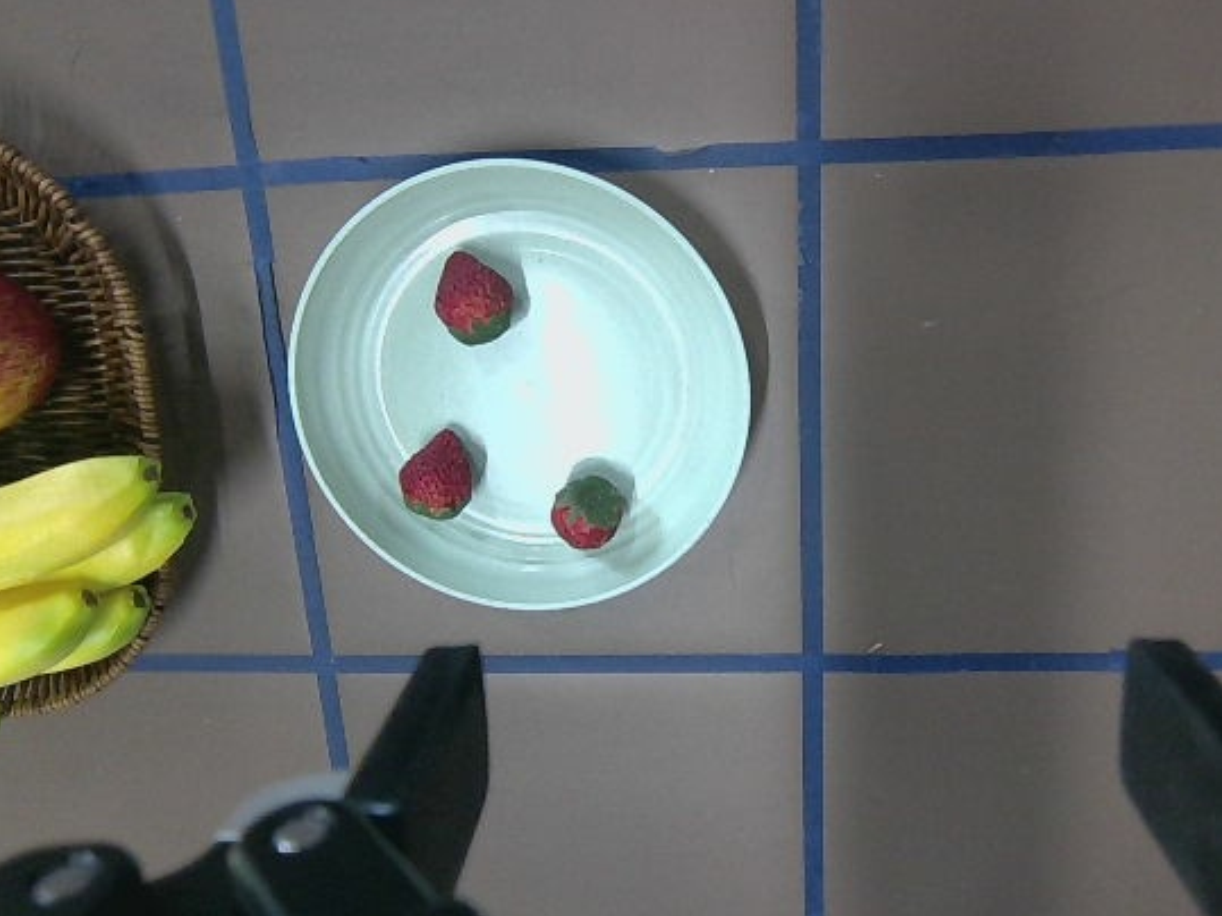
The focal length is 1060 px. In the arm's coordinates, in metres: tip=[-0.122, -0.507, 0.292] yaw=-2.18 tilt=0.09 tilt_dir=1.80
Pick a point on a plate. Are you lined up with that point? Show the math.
Plate: pixel (626, 352)
Spot straight below the gripper: (809, 303)
Offset right in the picture ≈ -0.080 m
Offset up in the picture ≈ -0.020 m
Picture right, in the arm's axes = (cos(yaw), sin(yaw)) = (cos(-2.18), sin(-2.18)) = (-0.572, -0.820)
Picture up, in the arm's axes = (-sin(yaw), cos(yaw)) = (0.820, -0.572)
Move = offset right × picture right + offset up × picture up = -0.080 × (-0.572, -0.820) + (-0.020) × (0.820, -0.572) = (0.029, 0.077) m
Goal = tip + move = (-0.122, -0.507) + (0.029, 0.077) = (-0.093, -0.430) m
Distance to move = √(0.029² + 0.077²) = 0.082 m
Lined up (within 0.02 m)? 0.082 ≥ 0.02, so no
